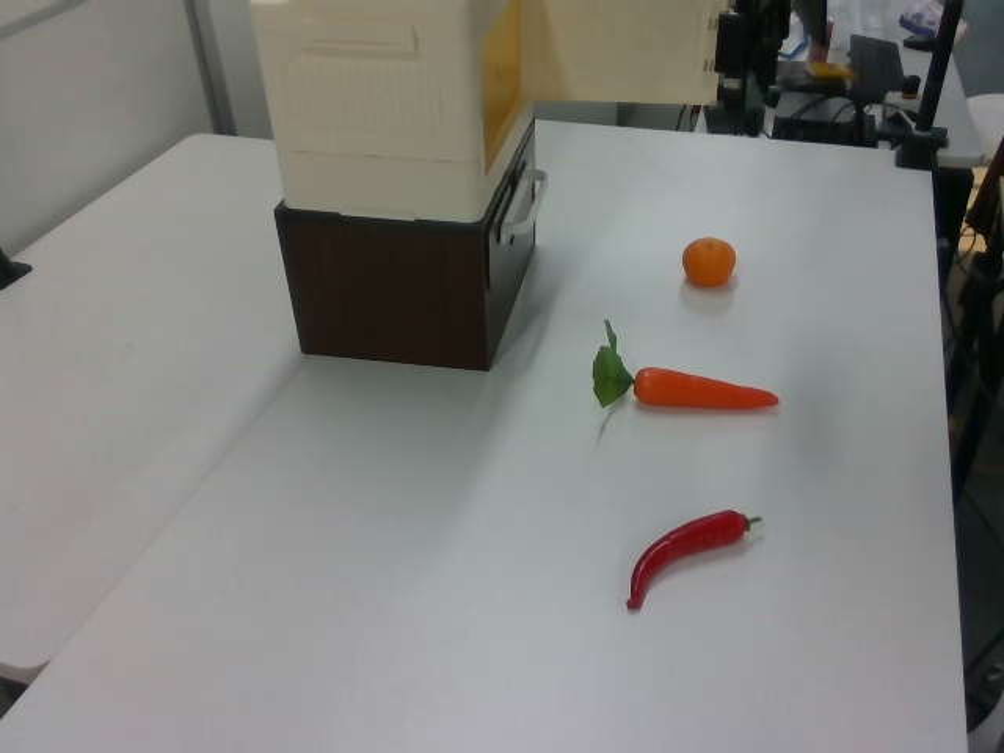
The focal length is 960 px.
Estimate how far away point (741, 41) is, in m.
0.976
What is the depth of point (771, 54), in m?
1.079
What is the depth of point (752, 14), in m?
0.987
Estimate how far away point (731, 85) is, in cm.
102.0
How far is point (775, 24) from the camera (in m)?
1.032
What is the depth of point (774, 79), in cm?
109.2
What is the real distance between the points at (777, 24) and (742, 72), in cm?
8.2
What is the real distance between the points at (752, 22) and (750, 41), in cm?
2.6
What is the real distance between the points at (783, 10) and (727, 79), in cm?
12.4
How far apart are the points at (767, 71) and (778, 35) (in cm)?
4.9
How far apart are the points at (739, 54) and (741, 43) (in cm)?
1.1
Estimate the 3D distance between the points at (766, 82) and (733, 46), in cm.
13.6
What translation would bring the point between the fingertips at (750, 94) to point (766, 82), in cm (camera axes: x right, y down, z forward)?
2.5, -2.3, 2.8
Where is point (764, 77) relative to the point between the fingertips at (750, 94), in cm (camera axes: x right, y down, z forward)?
2.3, -2.7, 2.6
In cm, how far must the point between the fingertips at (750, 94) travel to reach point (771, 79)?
4.5
